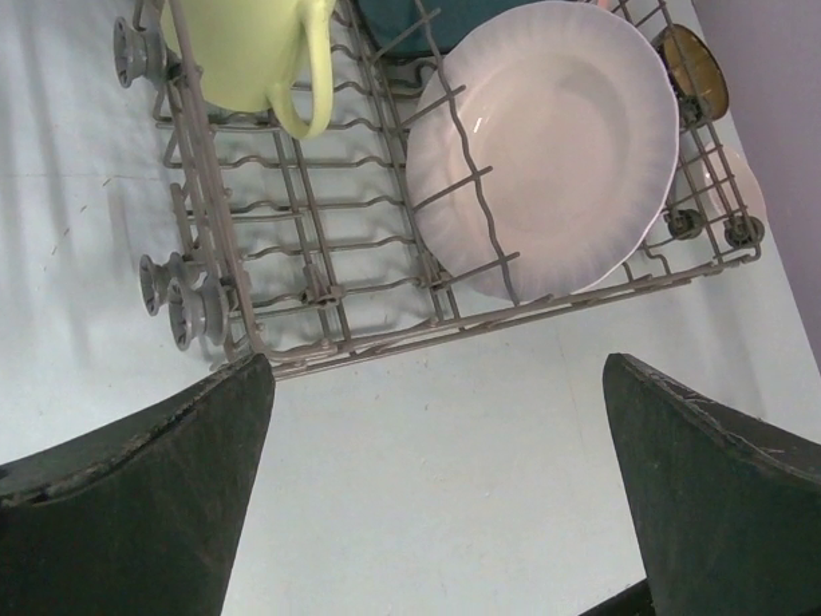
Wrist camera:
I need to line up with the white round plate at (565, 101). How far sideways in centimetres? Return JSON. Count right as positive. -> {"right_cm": 8.0}
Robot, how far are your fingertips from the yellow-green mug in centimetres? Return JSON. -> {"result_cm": 22.4}
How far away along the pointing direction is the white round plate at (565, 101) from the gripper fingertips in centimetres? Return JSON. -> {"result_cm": 24.0}
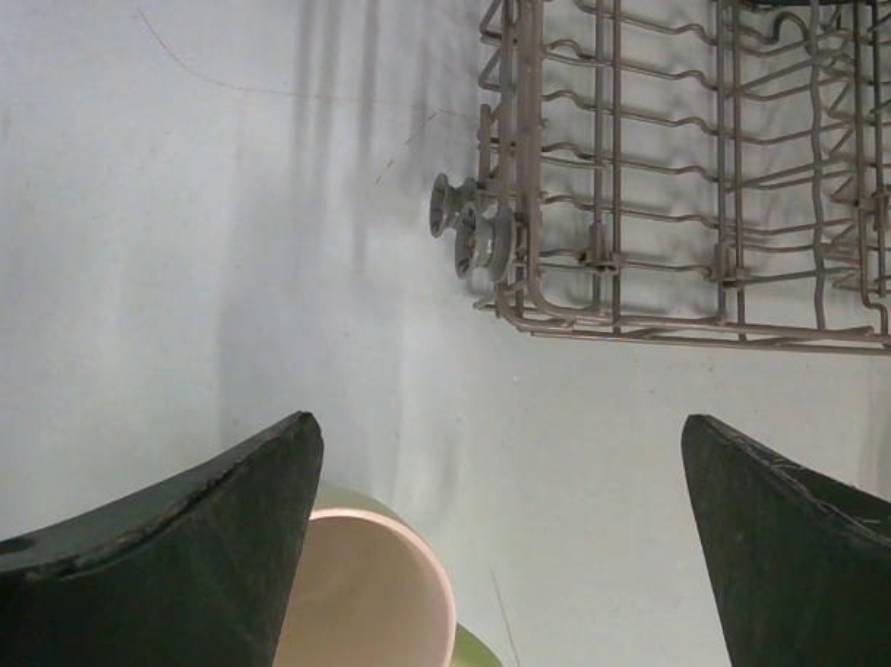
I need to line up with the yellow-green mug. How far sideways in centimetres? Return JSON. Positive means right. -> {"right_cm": -4.8}
